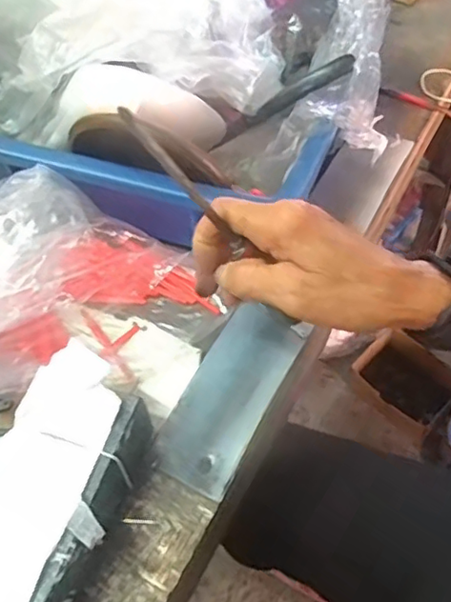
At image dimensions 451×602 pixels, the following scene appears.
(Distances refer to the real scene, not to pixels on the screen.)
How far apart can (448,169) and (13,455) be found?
0.930m

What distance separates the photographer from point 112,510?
345 mm

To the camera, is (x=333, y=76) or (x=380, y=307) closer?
(x=380, y=307)

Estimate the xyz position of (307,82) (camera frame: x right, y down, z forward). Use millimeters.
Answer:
(62, -165, 436)

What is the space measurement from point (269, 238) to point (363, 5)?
260mm

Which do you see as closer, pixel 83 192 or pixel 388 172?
pixel 83 192

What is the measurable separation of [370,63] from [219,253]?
19.3 centimetres

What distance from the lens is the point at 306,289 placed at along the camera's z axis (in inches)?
10.97

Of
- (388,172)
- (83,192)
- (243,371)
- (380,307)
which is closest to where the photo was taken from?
(380,307)

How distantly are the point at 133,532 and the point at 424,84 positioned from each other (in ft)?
1.531

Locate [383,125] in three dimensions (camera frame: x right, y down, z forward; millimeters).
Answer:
(140, -156, 513)

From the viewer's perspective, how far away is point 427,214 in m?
1.118

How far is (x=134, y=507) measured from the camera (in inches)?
13.71

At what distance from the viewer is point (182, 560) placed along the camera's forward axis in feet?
1.086

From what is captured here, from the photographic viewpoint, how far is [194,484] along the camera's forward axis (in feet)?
1.137

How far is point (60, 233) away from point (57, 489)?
158 mm

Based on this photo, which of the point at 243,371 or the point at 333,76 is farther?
the point at 333,76

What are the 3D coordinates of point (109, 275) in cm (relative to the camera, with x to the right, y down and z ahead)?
(-8.0, -1.8, 41.7)

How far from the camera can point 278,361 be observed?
37.9 cm

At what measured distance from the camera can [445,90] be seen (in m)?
0.553

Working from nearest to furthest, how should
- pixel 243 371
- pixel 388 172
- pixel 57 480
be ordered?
pixel 57 480 → pixel 243 371 → pixel 388 172

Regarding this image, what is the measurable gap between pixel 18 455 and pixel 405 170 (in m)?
0.379

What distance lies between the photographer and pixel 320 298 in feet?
0.912
